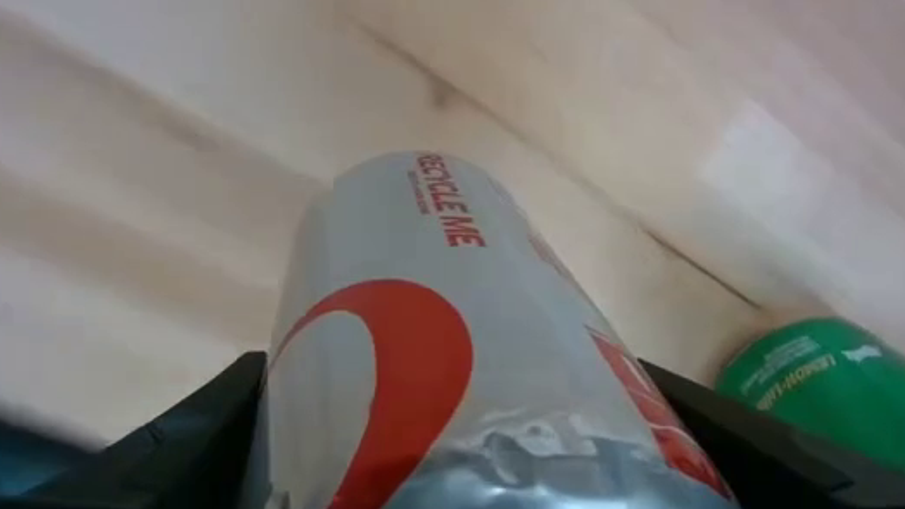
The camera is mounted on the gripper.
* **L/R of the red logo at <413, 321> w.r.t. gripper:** left
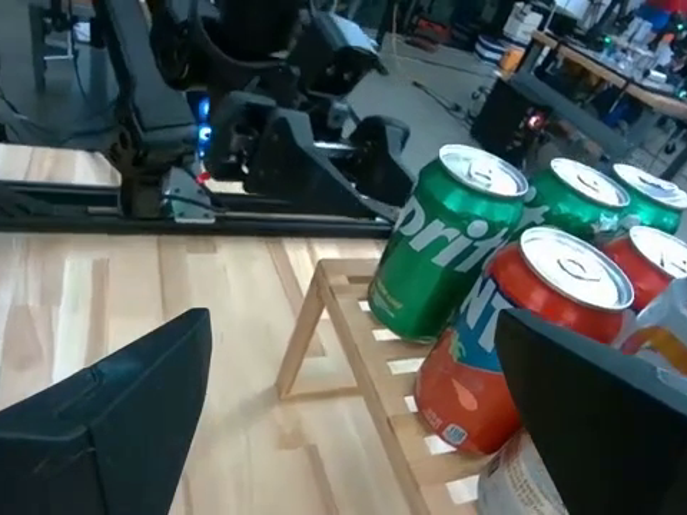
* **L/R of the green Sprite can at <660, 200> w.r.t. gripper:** right
